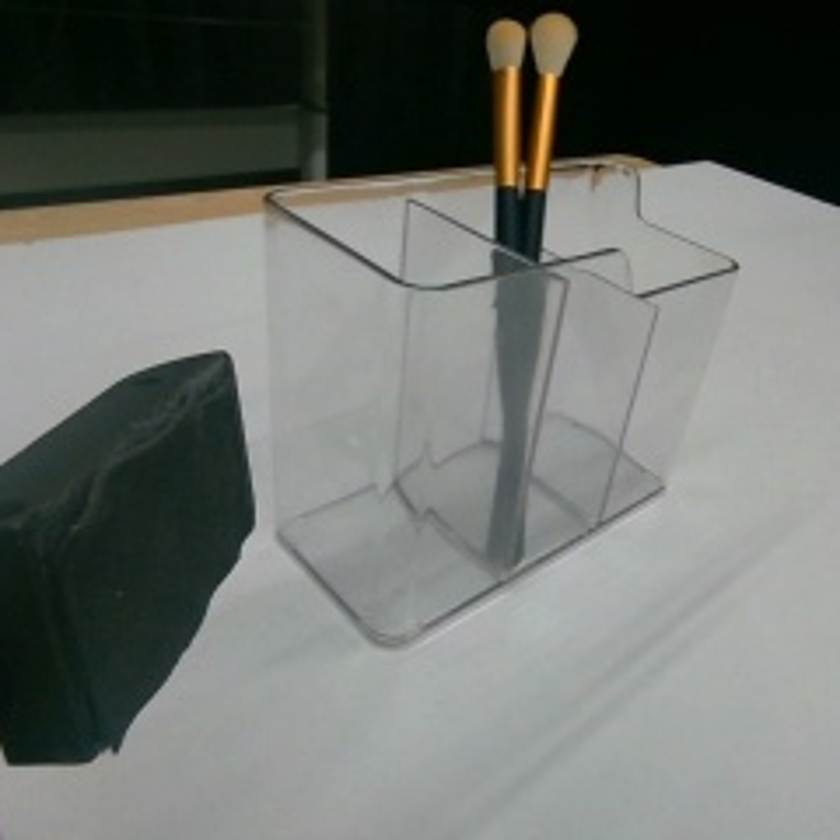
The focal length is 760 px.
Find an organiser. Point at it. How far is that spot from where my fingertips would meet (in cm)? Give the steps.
Where the fingertips would meet: at (603, 434), depth ≈ 11.2 cm
Organiser: at (488, 376), depth ≈ 16.8 cm
Ahead = object depth - fingertip depth = 16.8 - 11.2 = 5.6 cm
Right of the fingertips ≈ -2.0 cm
Down from the fingertips ≈ -1.2 cm
Total distance = √(ahead² + right² + down²) = √(5.6² + (-2.0)² + (-1.2)²) = 6.1 cm
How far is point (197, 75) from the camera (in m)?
1.878
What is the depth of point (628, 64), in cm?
138.0
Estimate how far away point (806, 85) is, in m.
1.100
